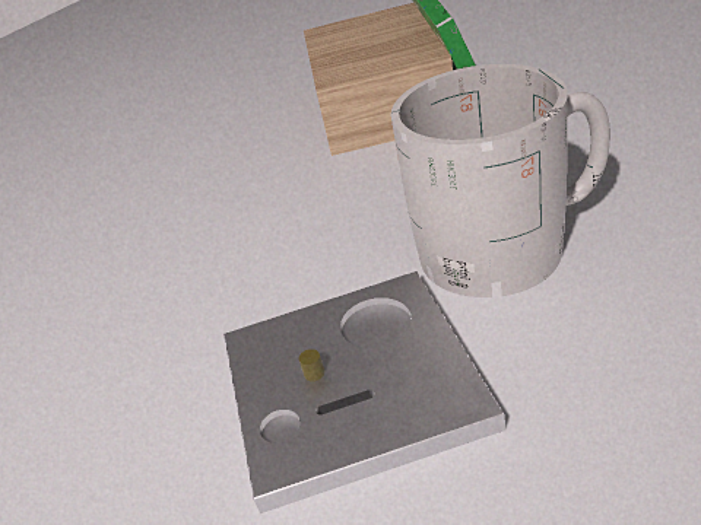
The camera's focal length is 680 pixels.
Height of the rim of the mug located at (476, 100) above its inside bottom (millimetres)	94
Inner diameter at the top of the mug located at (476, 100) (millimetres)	78
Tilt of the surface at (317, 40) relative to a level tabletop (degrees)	0
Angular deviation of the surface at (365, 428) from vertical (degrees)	90
